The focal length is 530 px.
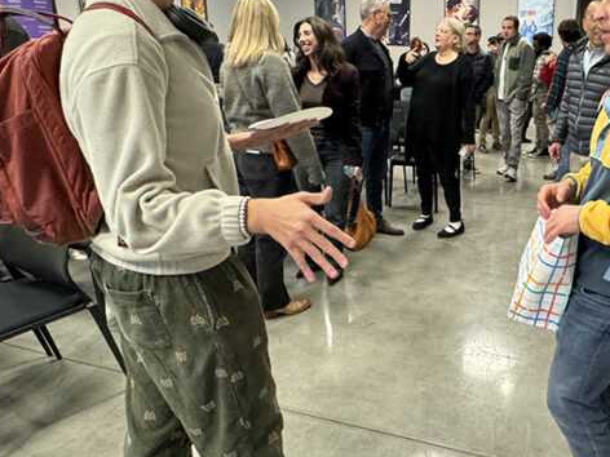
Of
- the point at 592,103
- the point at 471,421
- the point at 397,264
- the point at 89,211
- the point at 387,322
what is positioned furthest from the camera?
the point at 397,264

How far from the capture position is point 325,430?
2118 millimetres

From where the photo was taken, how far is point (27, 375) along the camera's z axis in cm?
275

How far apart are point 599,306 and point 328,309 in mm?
2053

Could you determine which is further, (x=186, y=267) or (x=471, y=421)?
(x=471, y=421)

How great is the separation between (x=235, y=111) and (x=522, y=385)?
73.1 inches

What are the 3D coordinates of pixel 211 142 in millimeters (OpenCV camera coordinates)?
(-167, -172, 1118)

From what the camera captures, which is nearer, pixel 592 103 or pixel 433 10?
pixel 592 103

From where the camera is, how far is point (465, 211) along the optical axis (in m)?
4.55

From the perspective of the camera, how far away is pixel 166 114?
1.04 m

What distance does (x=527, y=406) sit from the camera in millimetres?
2045

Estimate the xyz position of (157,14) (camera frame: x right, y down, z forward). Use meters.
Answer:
(-0.25, -0.39, 1.05)

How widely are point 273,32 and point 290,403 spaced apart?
5.52 feet

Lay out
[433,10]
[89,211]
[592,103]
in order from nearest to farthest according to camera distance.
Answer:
1. [89,211]
2. [592,103]
3. [433,10]

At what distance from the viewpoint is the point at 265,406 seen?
1330 millimetres

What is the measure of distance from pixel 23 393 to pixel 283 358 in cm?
104

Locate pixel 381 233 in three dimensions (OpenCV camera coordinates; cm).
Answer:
(64, 3, 417)

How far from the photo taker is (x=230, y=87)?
8.77ft

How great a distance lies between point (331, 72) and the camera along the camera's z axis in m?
3.06

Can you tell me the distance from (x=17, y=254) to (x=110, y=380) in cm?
65

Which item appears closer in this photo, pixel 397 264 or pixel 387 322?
pixel 387 322

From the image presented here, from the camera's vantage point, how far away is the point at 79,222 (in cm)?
117

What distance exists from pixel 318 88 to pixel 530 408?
2.04 meters
